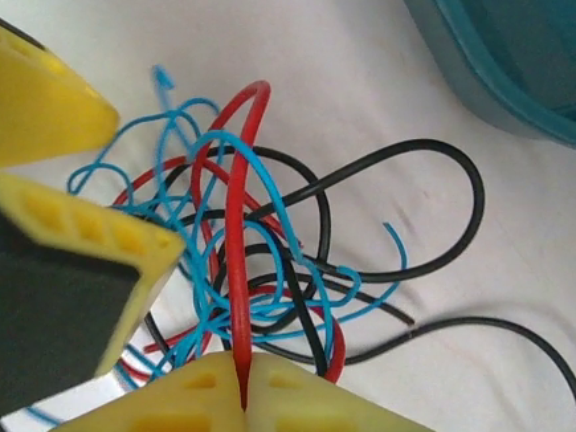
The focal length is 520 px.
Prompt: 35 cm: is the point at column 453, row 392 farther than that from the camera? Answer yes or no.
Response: No.

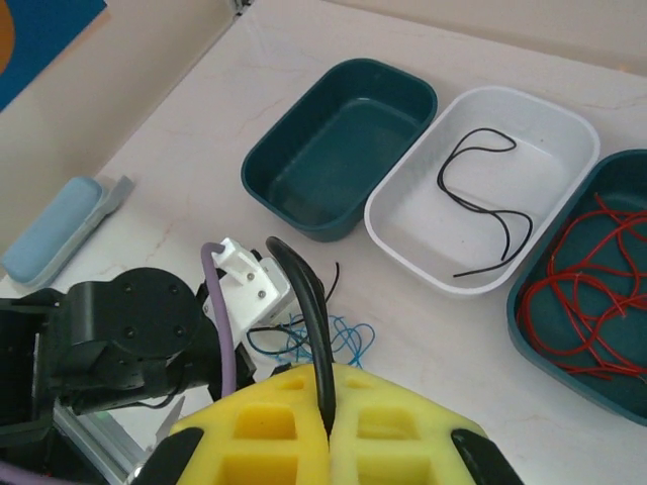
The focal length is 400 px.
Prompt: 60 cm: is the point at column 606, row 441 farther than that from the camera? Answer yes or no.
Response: No.

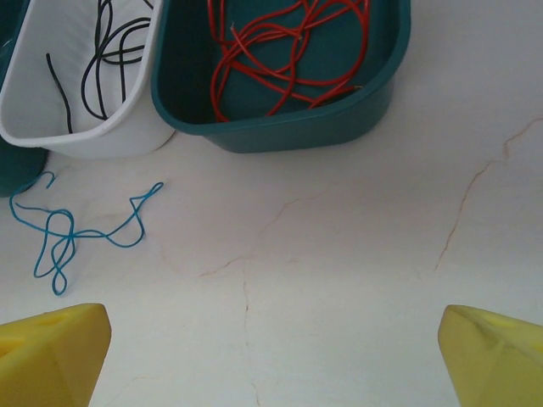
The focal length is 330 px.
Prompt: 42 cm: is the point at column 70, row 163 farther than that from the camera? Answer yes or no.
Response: No.

